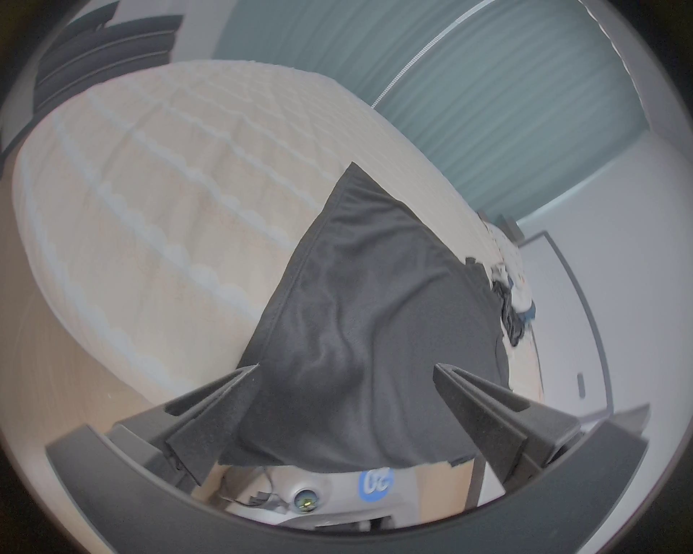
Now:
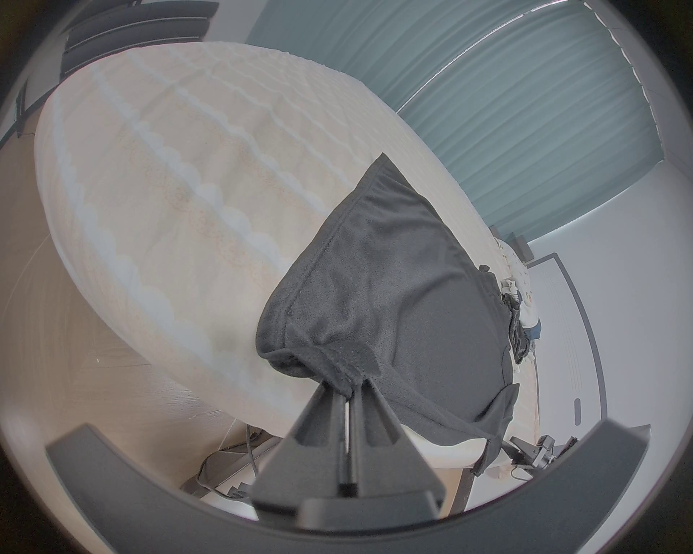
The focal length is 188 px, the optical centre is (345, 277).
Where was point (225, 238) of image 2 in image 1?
[197, 297]
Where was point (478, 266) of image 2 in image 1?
[463, 260]
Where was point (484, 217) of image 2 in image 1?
[470, 202]
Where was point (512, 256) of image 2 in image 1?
[502, 239]
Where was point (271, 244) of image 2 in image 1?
[240, 294]
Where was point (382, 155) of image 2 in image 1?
[352, 164]
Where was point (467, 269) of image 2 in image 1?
[452, 266]
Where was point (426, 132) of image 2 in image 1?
[404, 123]
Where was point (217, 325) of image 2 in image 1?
[205, 377]
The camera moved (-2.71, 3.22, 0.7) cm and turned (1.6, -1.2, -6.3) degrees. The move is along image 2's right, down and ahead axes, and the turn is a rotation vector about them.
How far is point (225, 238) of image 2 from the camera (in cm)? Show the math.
Match in image 1: (197, 297)
Lens distortion: too large to triangulate
Estimated depth ≈ 11.0 cm
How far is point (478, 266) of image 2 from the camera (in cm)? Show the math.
Match in image 1: (463, 260)
Lens distortion: too large to triangulate
Estimated depth ≈ 49.8 cm
